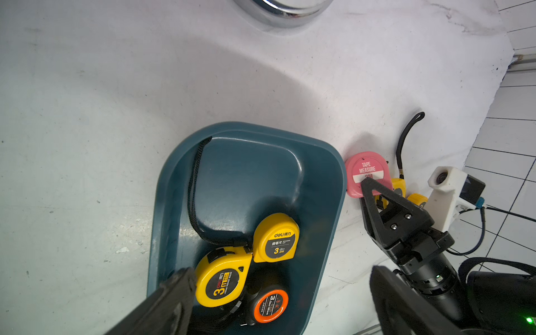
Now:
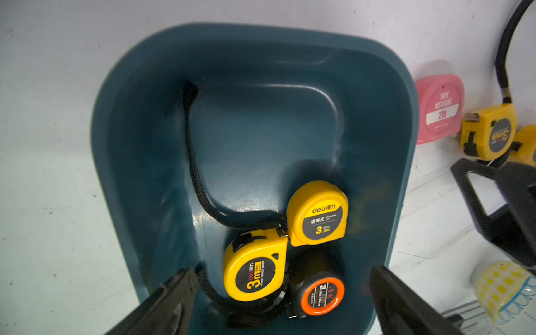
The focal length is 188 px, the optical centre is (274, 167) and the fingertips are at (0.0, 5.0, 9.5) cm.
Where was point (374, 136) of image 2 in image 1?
[321, 188]
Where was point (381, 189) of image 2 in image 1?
[321, 225]
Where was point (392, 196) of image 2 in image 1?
[327, 230]
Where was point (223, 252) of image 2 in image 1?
[196, 262]
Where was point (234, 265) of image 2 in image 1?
[208, 273]
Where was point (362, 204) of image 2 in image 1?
[308, 234]
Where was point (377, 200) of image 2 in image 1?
[318, 233]
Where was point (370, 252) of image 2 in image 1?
[309, 273]
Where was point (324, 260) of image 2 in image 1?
[275, 276]
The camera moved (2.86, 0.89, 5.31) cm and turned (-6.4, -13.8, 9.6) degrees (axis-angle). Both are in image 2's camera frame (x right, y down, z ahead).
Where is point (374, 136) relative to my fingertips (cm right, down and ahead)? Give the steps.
Same point in image 1: (321, 188)
Lens distortion: small, but non-square pixels can throw off triangulation
Estimated depth ≈ 14.1 cm
Right of the camera = (x - centre x) × depth / focal length = (374 - 274) × 14.1 / 188 = 7.5 cm
Down from the camera = (y - centre y) × depth / focal length = (136 - 167) × 14.1 / 188 = -2.3 cm
From the fingertips = (right, down, depth) - fingertips = (7.5, -2.3, 14.1) - (0.0, 5.0, 9.5) = (7.5, -7.3, 4.6) cm
Between the fingers? no
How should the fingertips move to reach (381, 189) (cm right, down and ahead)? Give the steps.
Same point in image 1: (321, 225)
Lens distortion: small
With the camera's turn undone = (321, 225) rotated by (6.4, 13.8, -9.6) degrees = (379, 194)
Disparity in y = 194 - 189 = 5 px, too small to triangulate
Estimated depth ≈ 14.1 cm
Right of the camera ≈ 8.0 cm
Down from the camera ≈ 1.5 cm
From the fingertips = (right, down, depth) - fingertips = (8.0, 1.5, 14.1) - (0.0, 5.0, 9.5) = (8.0, -3.5, 4.6) cm
Between the fingers? no
